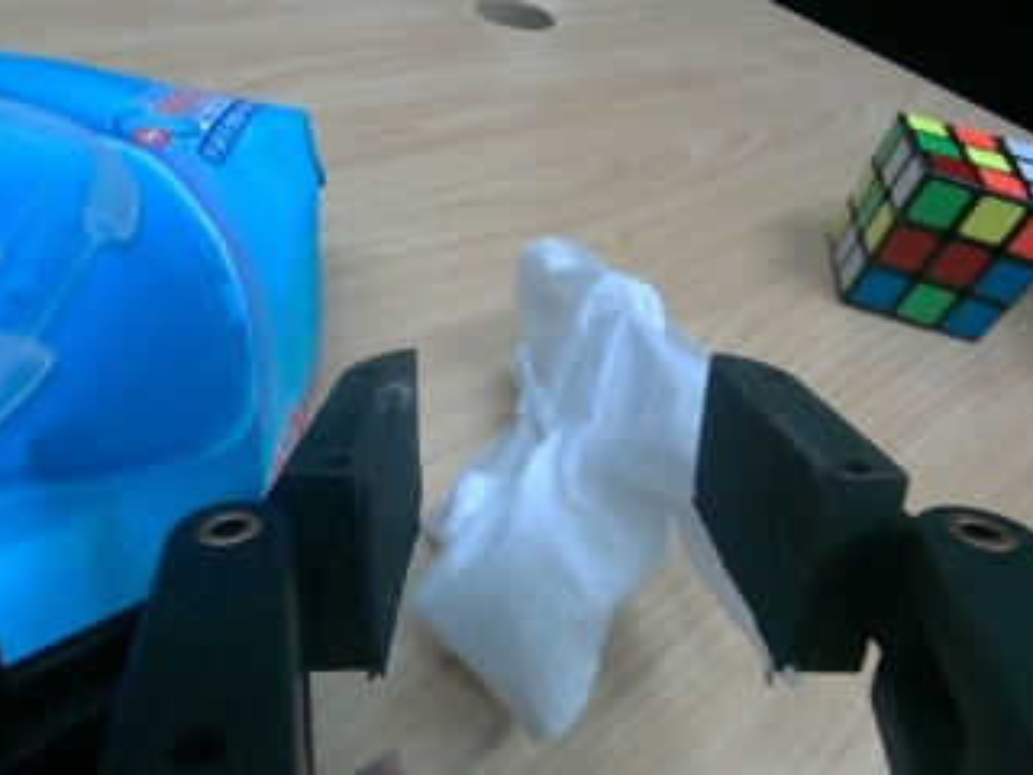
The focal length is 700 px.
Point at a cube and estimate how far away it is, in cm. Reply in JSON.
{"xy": [957, 227], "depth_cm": 24.1}
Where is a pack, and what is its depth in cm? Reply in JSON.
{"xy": [56, 324], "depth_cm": 10.7}
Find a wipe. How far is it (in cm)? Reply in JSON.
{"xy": [589, 389], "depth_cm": 16.6}
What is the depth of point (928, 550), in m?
0.07
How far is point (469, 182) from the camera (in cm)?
28.6
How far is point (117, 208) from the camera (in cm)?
12.1
